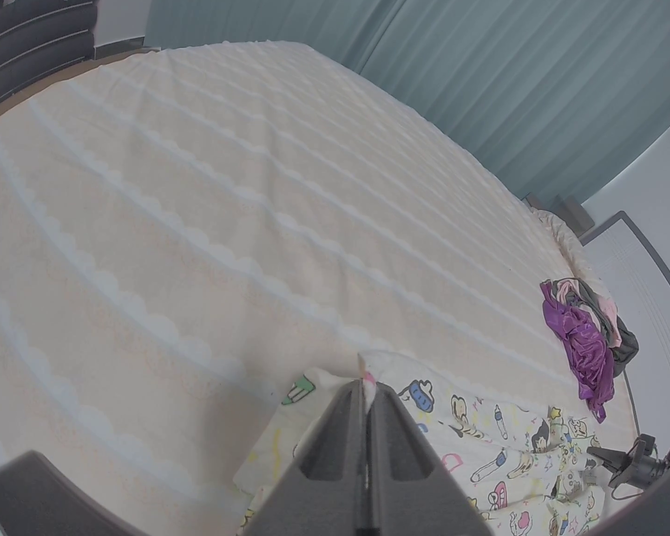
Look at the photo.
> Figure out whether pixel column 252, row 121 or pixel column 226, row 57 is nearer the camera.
pixel column 252, row 121
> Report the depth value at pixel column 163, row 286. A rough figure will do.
about 0.17 m
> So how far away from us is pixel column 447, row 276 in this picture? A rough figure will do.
about 0.33 m
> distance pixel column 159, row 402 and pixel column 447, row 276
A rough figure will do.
about 0.36 m
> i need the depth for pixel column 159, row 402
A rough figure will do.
about 0.13 m
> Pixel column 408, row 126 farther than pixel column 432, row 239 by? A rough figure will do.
about 0.34 m
